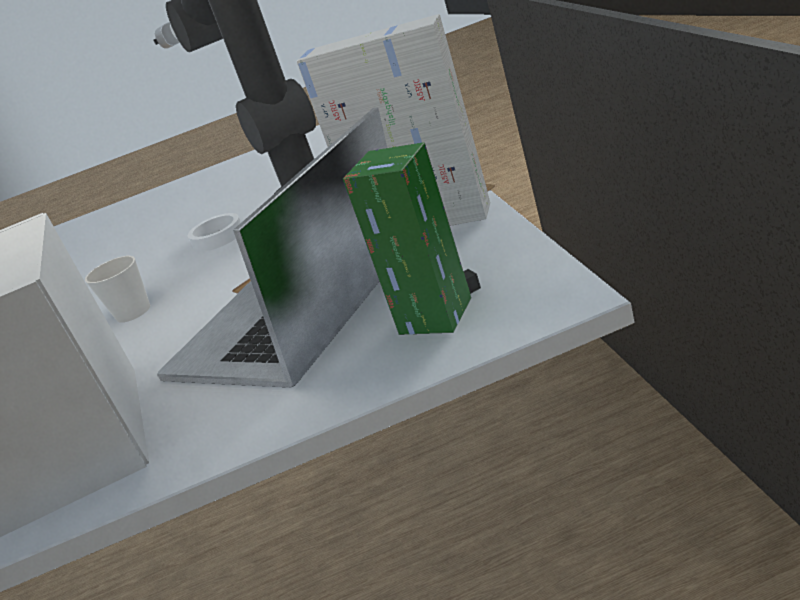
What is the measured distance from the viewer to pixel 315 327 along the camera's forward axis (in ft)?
3.14

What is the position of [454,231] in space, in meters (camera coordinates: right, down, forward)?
(0.078, -0.098, 1.159)

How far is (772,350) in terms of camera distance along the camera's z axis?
125.2 centimetres

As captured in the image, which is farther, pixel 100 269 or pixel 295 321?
pixel 100 269

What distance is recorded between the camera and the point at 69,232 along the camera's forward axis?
1728mm

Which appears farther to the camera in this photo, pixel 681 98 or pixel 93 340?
pixel 681 98

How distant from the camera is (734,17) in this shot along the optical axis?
3.95m

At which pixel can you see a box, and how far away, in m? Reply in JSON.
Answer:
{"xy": [404, 101], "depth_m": 1.090}

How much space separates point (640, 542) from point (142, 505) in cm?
97.7

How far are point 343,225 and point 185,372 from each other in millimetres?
272

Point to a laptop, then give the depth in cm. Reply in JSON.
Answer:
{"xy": [290, 277], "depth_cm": 90.4}

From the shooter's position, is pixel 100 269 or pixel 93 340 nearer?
pixel 93 340

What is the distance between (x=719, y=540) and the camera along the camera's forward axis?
55.84 inches

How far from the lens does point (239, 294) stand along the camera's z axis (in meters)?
1.17

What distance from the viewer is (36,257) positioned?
0.83 metres

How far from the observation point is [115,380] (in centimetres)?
91.7

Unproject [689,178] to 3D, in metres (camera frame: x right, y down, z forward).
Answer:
(0.463, -0.194, 1.290)

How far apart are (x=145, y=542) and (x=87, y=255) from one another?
2.386 ft

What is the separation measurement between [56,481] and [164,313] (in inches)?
15.93
